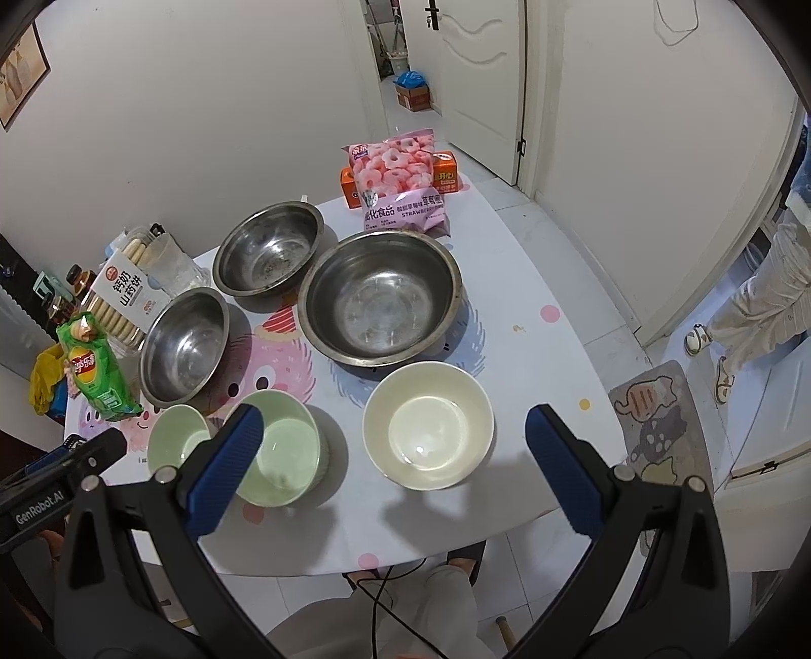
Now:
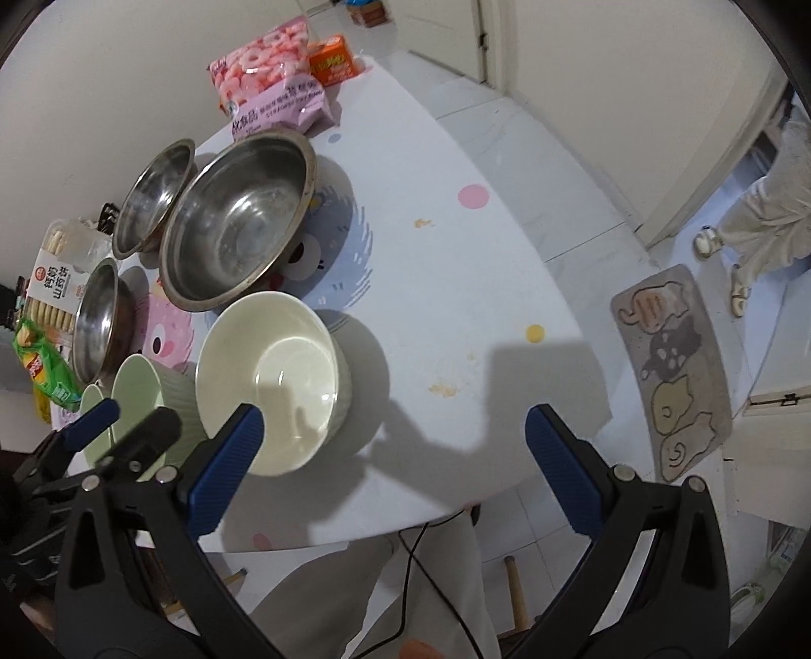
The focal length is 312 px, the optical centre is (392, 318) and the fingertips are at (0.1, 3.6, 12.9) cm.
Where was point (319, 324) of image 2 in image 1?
[482, 395]
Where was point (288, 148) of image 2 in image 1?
[431, 254]
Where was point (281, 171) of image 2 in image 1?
[412, 266]
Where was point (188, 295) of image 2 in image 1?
[332, 347]
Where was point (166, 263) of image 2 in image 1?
[305, 313]
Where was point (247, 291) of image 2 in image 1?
[415, 358]
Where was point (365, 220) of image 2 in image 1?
[479, 320]
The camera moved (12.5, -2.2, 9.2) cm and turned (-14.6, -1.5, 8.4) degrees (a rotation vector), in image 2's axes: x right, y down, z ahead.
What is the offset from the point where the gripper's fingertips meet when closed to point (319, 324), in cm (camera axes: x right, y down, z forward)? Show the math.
Match in image 1: (482, 395)
Lens distortion: small
With the camera's turn undone = (482, 395) rotated by (14.6, 1.5, -8.4) degrees = (493, 300)
Disparity in x = 493 - 319 = 174 px
Pixels from centre = 493 - 392 = 101 px
Depth = (focal length * move right - pixels from centre * move ahead) / disparity = (312 * 12.5 - 101 * 9.2) / 174 = (3900 - 929.2) / 174 = 2970.8 / 174 = 17.1 cm
Right of the camera = (x - centre x) * depth / focal length = (319 - 392) * 17.1 / 312 = -4.0 cm
Down from the camera = (y - centre y) * depth / focal length = (324 - 318) * 17.1 / 312 = 0.3 cm
From the fingertips = (right, down, depth) - fingertips = (-4.0, 0.3, 17.1) - (0.1, 3.6, 12.9) = (-4.1, -3.3, 4.2) cm
If I closed now, would that point be between the fingertips? no
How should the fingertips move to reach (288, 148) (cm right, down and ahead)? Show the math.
Match in image 1: (431, 254)
Lens distortion: too large to triangulate
Depth by eye: about 23.8 cm
Right of the camera: about -9.2 cm
Down from the camera: about -15.2 cm
From the fingertips = (right, down, depth) - fingertips = (-9.2, -15.2, 23.8) - (0.1, 3.6, 12.9) = (-9.3, -18.8, 10.9) cm
If I closed now, would that point be between the fingertips? no
